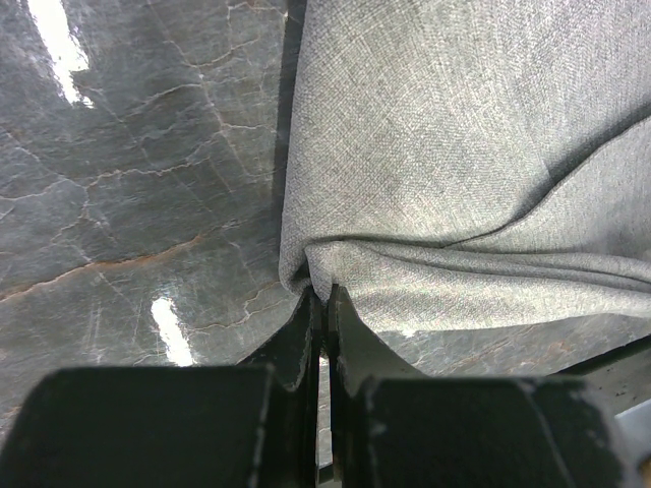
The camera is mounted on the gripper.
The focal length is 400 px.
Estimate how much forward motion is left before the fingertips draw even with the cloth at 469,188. about 3.5 cm
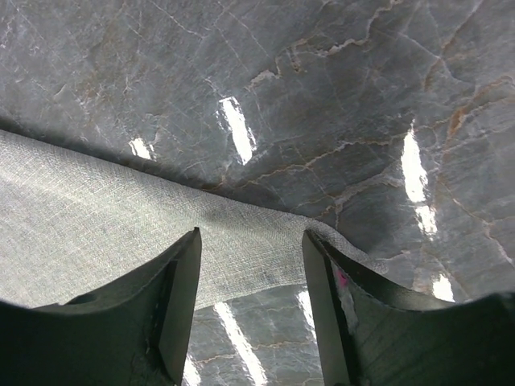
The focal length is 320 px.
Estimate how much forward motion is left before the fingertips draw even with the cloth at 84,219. about 3.3 cm
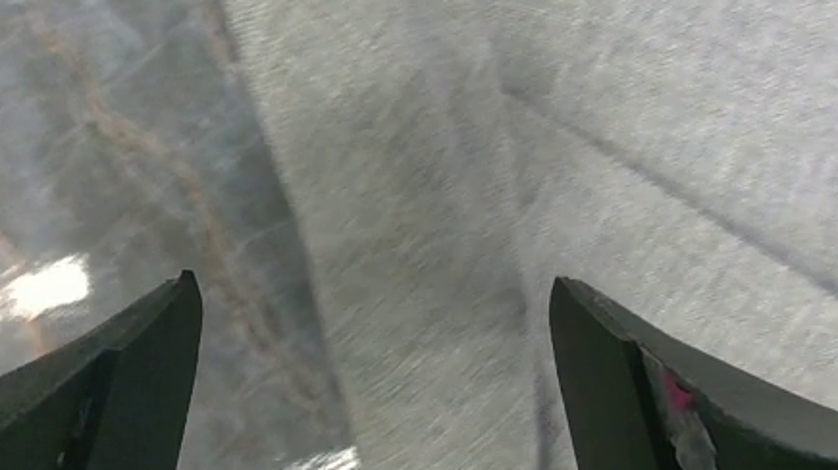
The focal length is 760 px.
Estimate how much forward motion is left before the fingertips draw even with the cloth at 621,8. about 6.9 cm
